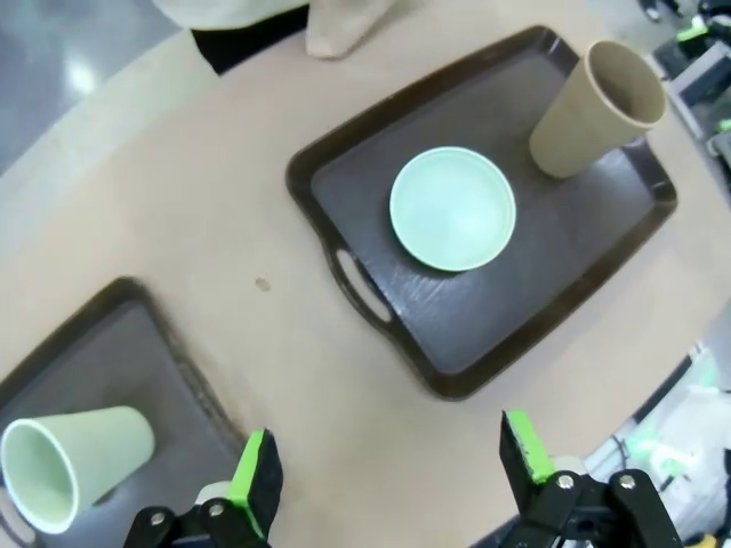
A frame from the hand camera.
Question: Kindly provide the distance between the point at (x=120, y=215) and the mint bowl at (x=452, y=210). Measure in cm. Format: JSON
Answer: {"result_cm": 35.6}

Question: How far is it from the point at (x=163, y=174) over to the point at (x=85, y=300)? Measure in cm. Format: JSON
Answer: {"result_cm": 17.0}

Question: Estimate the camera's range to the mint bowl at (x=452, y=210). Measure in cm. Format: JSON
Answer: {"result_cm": 36.5}

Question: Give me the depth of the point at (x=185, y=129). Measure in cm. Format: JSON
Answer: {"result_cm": 42.0}

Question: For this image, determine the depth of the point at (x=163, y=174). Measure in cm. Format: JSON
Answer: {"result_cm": 41.3}

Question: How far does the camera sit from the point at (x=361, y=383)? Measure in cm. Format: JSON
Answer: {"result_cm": 39.4}

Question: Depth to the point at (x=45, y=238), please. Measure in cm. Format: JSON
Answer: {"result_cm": 40.0}

